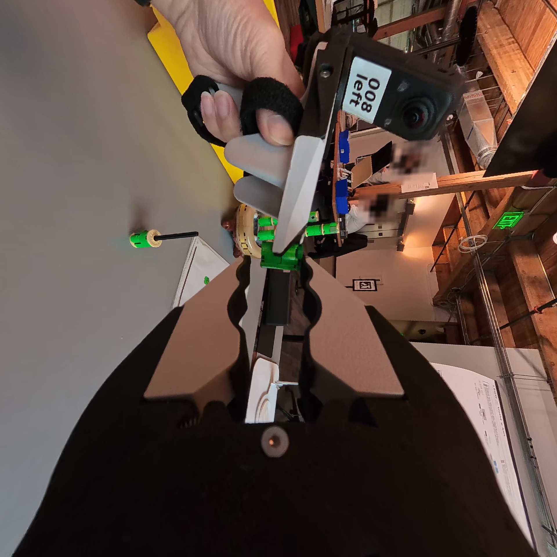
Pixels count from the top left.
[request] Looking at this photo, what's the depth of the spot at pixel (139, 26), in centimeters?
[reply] 25.0 centimeters
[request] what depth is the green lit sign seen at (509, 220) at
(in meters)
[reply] 3.335 meters
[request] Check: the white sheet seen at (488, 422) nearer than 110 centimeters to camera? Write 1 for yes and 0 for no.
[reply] 1
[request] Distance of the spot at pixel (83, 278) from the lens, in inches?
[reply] 7.6 inches
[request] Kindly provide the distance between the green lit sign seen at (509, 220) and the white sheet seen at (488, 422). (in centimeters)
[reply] 423.5 centimeters
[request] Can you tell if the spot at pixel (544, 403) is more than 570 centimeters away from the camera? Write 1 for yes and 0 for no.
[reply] 0
